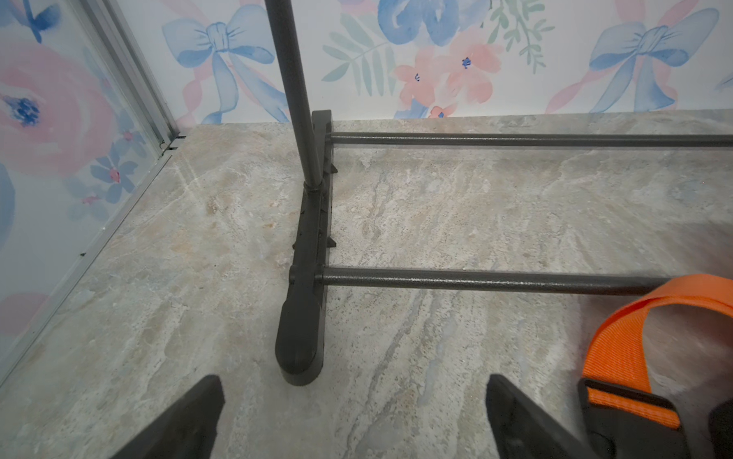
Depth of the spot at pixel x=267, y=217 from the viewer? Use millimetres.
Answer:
Maybe 270 mm.
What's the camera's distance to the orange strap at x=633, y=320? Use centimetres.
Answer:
I'd say 18.6 cm.
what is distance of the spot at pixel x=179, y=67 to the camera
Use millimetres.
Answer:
Looks like 362 mm.
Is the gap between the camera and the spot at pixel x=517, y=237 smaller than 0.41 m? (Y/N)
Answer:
Y
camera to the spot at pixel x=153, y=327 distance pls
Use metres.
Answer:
The spot at pixel x=153, y=327 sits about 0.200 m away.
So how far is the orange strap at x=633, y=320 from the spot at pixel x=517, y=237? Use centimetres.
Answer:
approx 9.1 cm
